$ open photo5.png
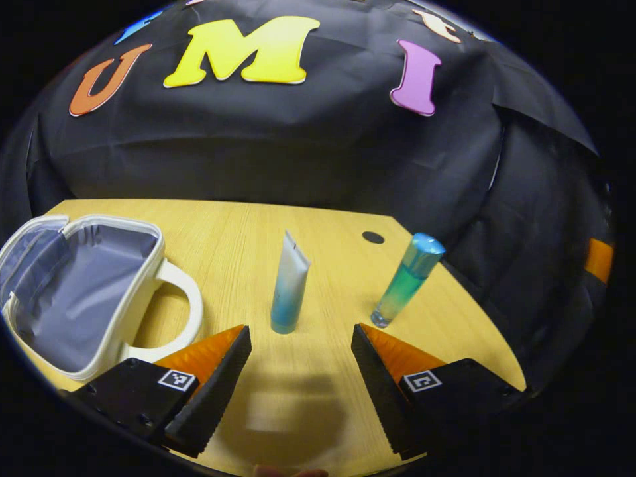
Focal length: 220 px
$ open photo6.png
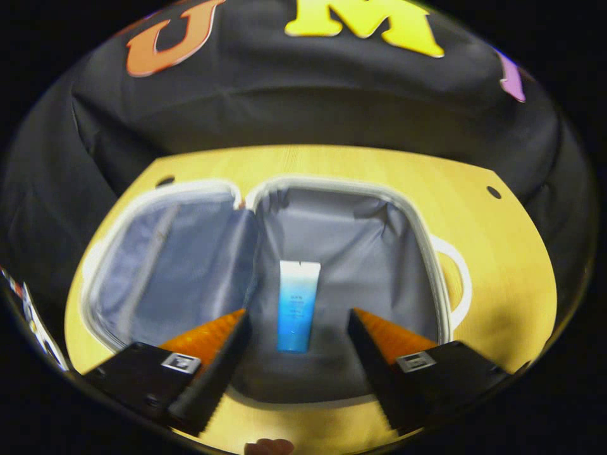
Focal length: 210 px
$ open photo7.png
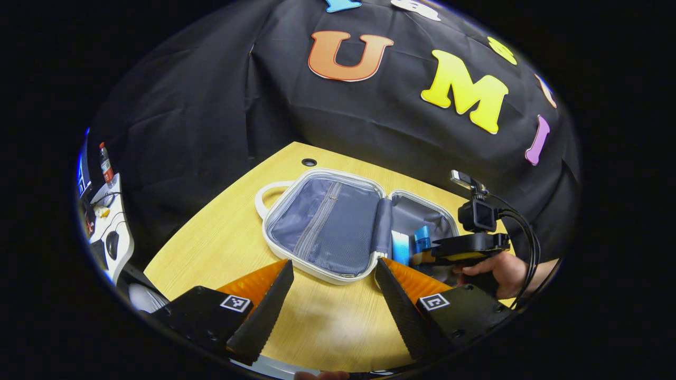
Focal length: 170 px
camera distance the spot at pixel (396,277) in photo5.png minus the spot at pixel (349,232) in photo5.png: -25.3 centimetres
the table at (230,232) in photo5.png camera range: 37.7 centimetres
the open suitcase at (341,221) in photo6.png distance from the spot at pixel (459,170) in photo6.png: 43.6 centimetres
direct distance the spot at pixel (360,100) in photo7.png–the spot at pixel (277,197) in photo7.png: 45.9 centimetres
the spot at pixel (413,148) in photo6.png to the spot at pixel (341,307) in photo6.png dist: 47.7 centimetres
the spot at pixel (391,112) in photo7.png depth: 50.3 centimetres
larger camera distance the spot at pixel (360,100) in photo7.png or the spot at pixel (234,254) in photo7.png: the spot at pixel (360,100) in photo7.png
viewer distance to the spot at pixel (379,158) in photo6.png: 42.9 centimetres
